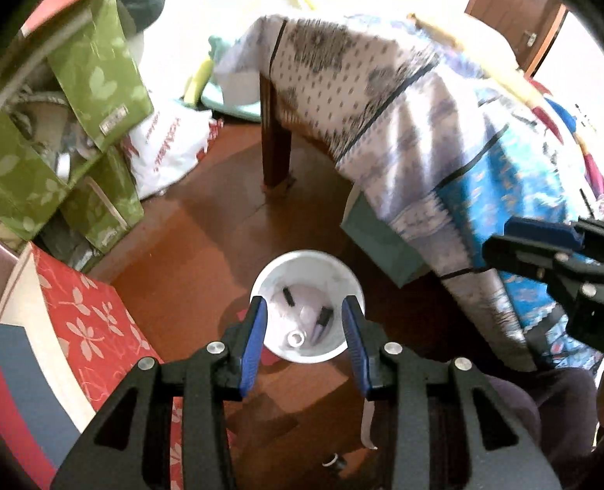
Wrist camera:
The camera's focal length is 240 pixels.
white bin pixel: (306, 305)
can see the table leg: Yes
depth difference (pixel (285, 221) farther than pixel (235, 103)): 22.9 cm
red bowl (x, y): Red bowl not visible
pixel of the wooden floor: (211, 241)
closer: pixel (315, 106) or pixel (311, 353): Pixel (315, 106)
